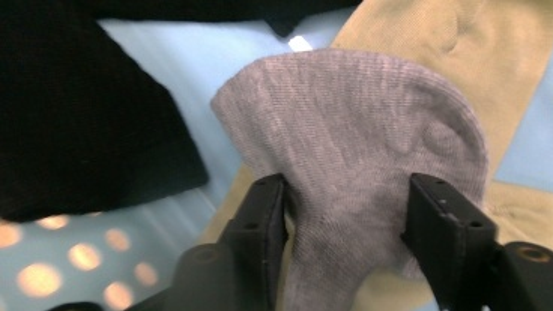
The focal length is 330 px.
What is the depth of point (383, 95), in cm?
9.3
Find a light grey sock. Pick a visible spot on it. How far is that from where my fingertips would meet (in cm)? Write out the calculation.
Where the fingertips would meet: pixel (343, 199), depth ≈ 11.2 cm
Light grey sock: pixel (346, 119), depth ≈ 9.6 cm
Ahead = object depth - fingertip depth = 9.6 - 11.2 = -1.6 cm
Right of the fingertips ≈ -0.1 cm
Down from the fingertips ≈ -2.4 cm
Total distance = √(ahead² + right² + down²) = √((-1.6)² + (-0.1)² + (-2.4)²) = 2.9 cm
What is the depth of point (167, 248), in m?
0.124
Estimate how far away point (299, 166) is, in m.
0.097
